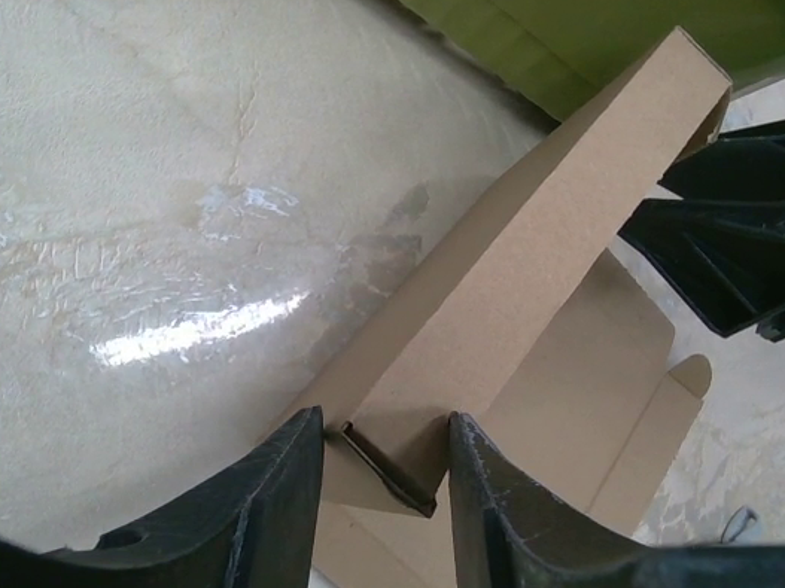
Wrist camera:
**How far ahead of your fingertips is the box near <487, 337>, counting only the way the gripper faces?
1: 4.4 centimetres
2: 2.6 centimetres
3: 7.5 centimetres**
2: 2.6 centimetres

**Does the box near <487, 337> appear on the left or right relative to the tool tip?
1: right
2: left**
1: right

